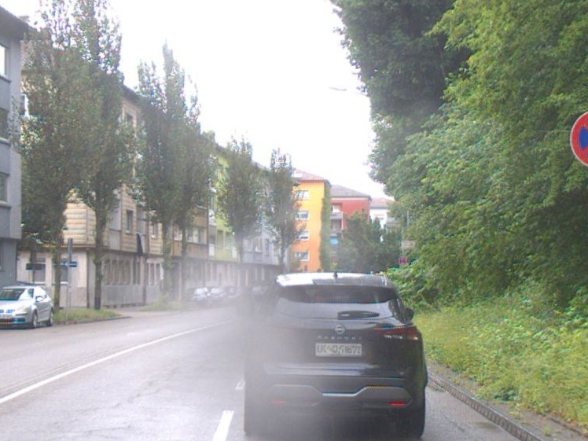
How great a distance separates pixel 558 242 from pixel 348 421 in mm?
11035

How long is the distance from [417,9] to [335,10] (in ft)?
9.32

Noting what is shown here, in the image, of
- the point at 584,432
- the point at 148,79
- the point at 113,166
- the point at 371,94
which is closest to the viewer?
the point at 584,432

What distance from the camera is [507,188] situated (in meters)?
20.3

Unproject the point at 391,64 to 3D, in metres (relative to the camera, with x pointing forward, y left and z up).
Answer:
(44.23, -3.38, 5.14)

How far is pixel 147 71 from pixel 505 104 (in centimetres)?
5642

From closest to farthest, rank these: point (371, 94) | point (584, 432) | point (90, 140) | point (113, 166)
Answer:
point (584, 432), point (371, 94), point (90, 140), point (113, 166)

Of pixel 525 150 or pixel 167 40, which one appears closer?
pixel 525 150

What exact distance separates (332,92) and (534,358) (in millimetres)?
39036

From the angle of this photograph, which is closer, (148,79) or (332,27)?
(332,27)

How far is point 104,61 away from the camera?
58.2 metres

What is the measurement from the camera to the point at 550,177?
62.1 ft

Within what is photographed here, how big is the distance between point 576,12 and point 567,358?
6.45 meters

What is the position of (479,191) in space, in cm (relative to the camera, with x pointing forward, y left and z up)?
(2391, -348, 52)

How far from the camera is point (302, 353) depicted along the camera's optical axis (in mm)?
11610

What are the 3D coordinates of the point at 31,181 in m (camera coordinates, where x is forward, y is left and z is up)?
(51.30, 10.63, 1.50)

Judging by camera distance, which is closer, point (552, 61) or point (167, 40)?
point (552, 61)

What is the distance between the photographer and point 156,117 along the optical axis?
7467 centimetres

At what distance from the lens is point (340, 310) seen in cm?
1169

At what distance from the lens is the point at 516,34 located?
62.4ft

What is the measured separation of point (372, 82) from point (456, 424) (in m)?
31.7

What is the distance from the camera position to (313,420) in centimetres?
1165

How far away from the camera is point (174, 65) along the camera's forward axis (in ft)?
244
